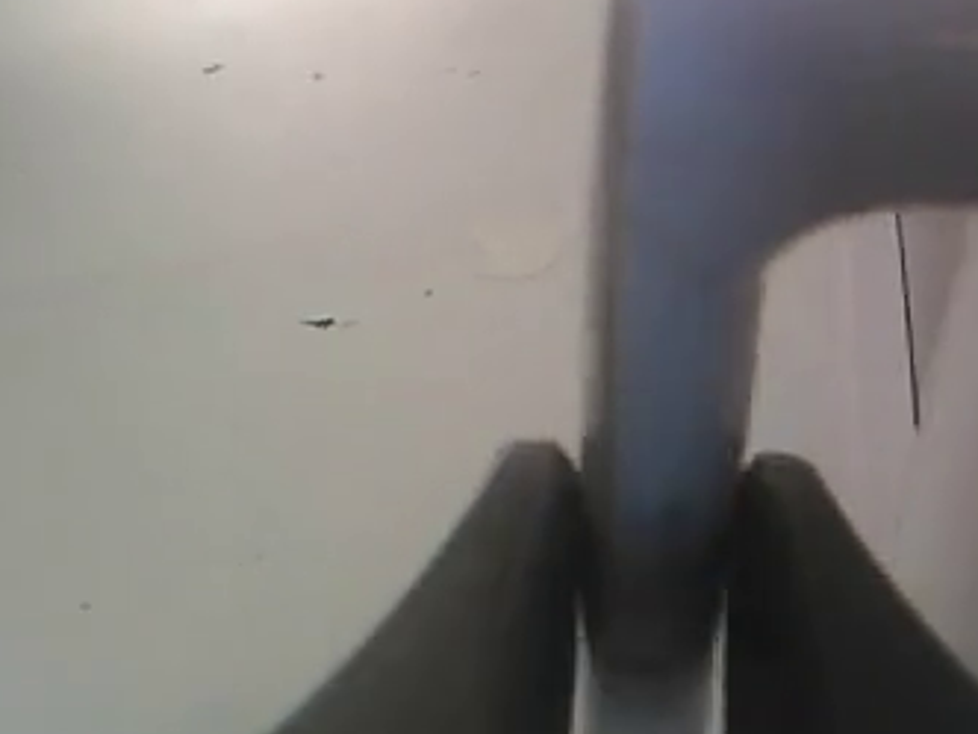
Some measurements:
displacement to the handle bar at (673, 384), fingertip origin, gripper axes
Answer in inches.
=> right 0.1, up 0.8 and back 0.3
